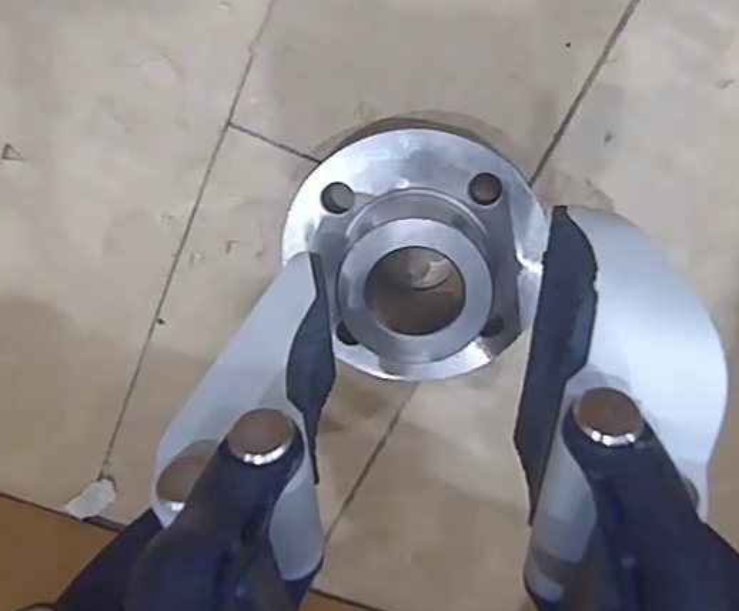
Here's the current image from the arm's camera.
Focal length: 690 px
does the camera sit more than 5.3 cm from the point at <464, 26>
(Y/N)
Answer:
Y.
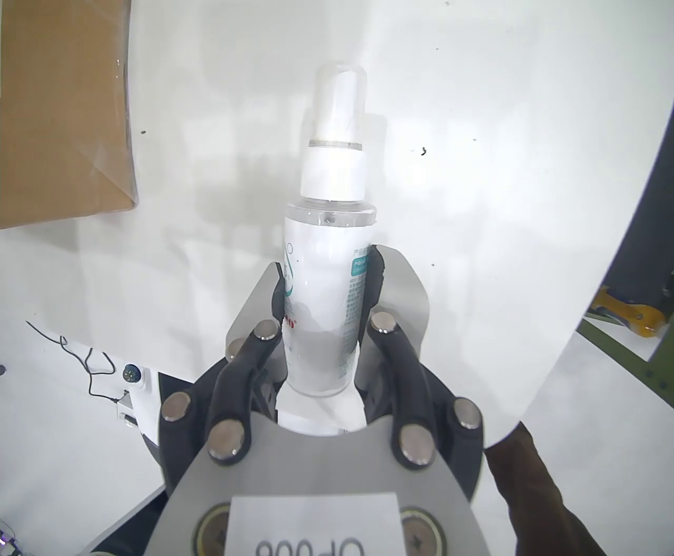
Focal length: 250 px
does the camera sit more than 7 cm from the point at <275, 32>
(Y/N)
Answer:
Y.
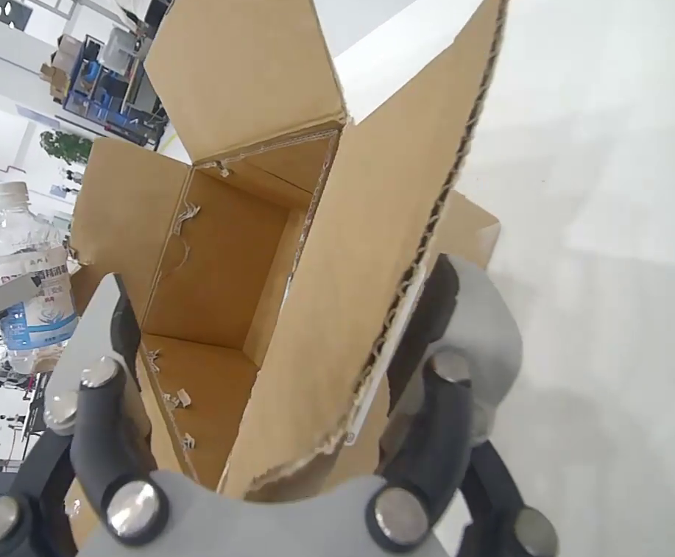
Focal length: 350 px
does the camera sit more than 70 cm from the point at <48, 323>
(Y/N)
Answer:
N.
